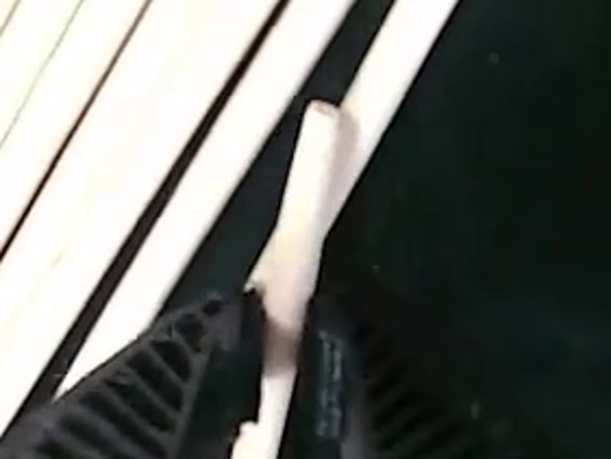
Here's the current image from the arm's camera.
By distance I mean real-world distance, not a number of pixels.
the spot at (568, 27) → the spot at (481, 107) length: 1.3 cm
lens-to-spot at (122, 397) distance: 10.8 cm
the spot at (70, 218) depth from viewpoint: 12.2 cm
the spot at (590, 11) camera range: 10.8 cm
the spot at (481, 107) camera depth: 11.4 cm
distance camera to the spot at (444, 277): 12.5 cm
